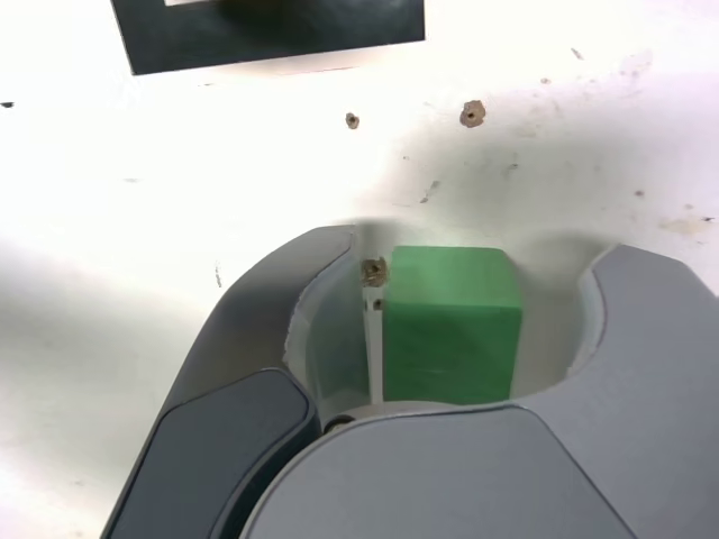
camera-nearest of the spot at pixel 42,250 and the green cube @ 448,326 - the green cube @ 448,326
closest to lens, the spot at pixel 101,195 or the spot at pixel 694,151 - the spot at pixel 694,151
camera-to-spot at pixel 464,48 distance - 130 mm
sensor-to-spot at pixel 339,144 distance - 148 mm
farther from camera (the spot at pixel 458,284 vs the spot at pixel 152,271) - the spot at pixel 152,271
